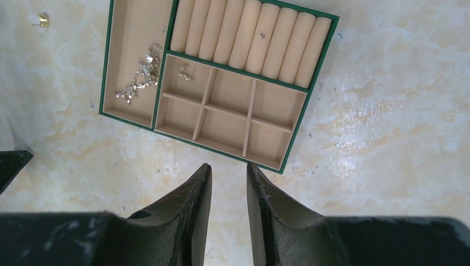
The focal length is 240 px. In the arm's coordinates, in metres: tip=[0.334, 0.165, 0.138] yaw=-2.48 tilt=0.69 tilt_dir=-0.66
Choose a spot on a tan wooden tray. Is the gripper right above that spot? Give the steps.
Tan wooden tray: pixel (288, 149)
Where the gripper would land: (250, 135)
Gap right in the picture ≈ 0.039 m
Gap up in the picture ≈ -0.012 m
Picture right, in the arm's axes = (cos(yaw), sin(yaw)) = (cos(-2.48), sin(-2.48)) = (-0.789, -0.614)
Picture up, in the arm's axes = (-sin(yaw), cos(yaw)) = (0.614, -0.789)
Move = gap right × picture right + gap up × picture up = 0.039 × (-0.789, -0.614) + (-0.012) × (0.614, -0.789) = (-0.038, -0.014) m
New position = tip + move = (0.334, 0.165) + (-0.038, -0.014) = (0.296, 0.151) m
Length of the move = √((-0.038)² + (-0.014)²) = 0.040 m
Lined up (within 0.02 m)? 0.040 ≥ 0.02, so no
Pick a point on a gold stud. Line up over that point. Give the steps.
Gold stud: pixel (41, 20)
Where the gripper would land: (250, 135)
Gap right in the picture ≈ -0.248 m
Gap up in the picture ≈ 0.124 m
Picture right, in the arm's axes = (cos(yaw), sin(yaw)) = (cos(-2.48), sin(-2.48)) = (-0.789, -0.614)
Picture up, in the arm's axes = (-sin(yaw), cos(yaw)) = (0.614, -0.789)
Move = gap right × picture right + gap up × picture up = -0.248 × (-0.789, -0.614) + 0.124 × (0.614, -0.789) = (0.272, 0.054) m
New position = tip + move = (0.334, 0.165) + (0.272, 0.054) = (0.606, 0.219) m
Length of the move = √(0.272² + 0.054²) = 0.277 m
Lined up before the move (within 0.02 m)? 0.277 ≥ 0.02, so no
